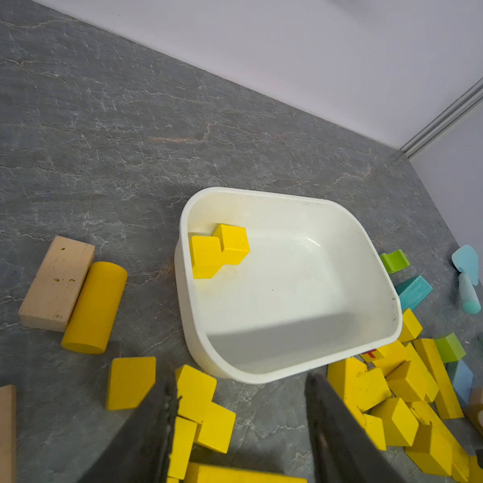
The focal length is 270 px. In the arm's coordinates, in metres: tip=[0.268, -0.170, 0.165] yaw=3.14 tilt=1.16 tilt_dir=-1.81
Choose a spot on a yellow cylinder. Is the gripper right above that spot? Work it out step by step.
Yellow cylinder: pixel (91, 324)
Spot straight below the gripper: (141, 421)
Offset right in the image ≈ -0.051 m
Offset up in the image ≈ 0.052 m
Image right, in the arm's axes = (cos(yaw), sin(yaw)) = (cos(3.14), sin(3.14)) = (-1.000, 0.002)
Image up, in the arm's axes = (-sin(yaw), cos(yaw)) = (-0.002, -1.000)
Move = offset right * image right + offset up * image up = -0.051 * (-1.000, 0.002) + 0.052 * (-0.002, -1.000) = (0.051, -0.052) m
Goal = tip + move = (0.268, -0.170) + (0.051, -0.052) = (0.319, -0.222) m
Length of the move = sqrt(0.051^2 + (-0.052)^2) = 0.073 m
Lined up (within 0.02 m)? 0.073 >= 0.02, so no
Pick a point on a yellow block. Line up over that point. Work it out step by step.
Yellow block: pixel (133, 371)
Spot straight below the gripper: (141, 421)
Offset right in the image ≈ -0.016 m
Offset up in the image ≈ 0.026 m
Image right, in the arm's axes = (cos(yaw), sin(yaw)) = (cos(3.14), sin(3.14)) = (-1.000, 0.002)
Image up, in the arm's axes = (-sin(yaw), cos(yaw)) = (-0.002, -1.000)
Move = offset right * image right + offset up * image up = -0.016 * (-1.000, 0.002) + 0.026 * (-0.002, -1.000) = (0.016, -0.026) m
Goal = tip + move = (0.268, -0.170) + (0.016, -0.026) = (0.284, -0.196) m
Length of the move = sqrt(0.016^2 + (-0.026)^2) = 0.031 m
Lined up already (within 0.02 m)? 0.031 >= 0.02, so no
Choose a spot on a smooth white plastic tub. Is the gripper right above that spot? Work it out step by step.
Smooth white plastic tub: pixel (302, 307)
Spot straight below the gripper: (141, 421)
Offset right in the image ≈ 0.165 m
Offset up in the image ≈ 0.111 m
Image right, in the arm's axes = (cos(yaw), sin(yaw)) = (cos(3.14), sin(3.14)) = (-1.000, 0.002)
Image up, in the arm's axes = (-sin(yaw), cos(yaw)) = (-0.002, -1.000)
Move = offset right * image right + offset up * image up = 0.165 * (-1.000, 0.002) + 0.111 * (-0.002, -1.000) = (-0.165, -0.111) m
Goal = tip + move = (0.268, -0.170) + (-0.165, -0.111) = (0.103, -0.281) m
Length of the move = sqrt((-0.165)^2 + (-0.111)^2) = 0.199 m
Lined up (within 0.02 m)? 0.199 >= 0.02, so no
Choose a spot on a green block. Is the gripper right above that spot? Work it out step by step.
Green block: pixel (450, 347)
Spot straight below the gripper: (141, 421)
Offset right in the image ≈ 0.396 m
Offset up in the image ≈ 0.090 m
Image right, in the arm's axes = (cos(yaw), sin(yaw)) = (cos(3.14), sin(3.14)) = (-1.000, 0.002)
Image up, in the arm's axes = (-sin(yaw), cos(yaw)) = (-0.002, -1.000)
Move = offset right * image right + offset up * image up = 0.396 * (-1.000, 0.002) + 0.090 * (-0.002, -1.000) = (-0.396, -0.089) m
Goal = tip + move = (0.268, -0.170) + (-0.396, -0.089) = (-0.128, -0.259) m
Length of the move = sqrt((-0.396)^2 + (-0.089)^2) = 0.406 m
Lined up (within 0.02 m)? 0.406 >= 0.02, so no
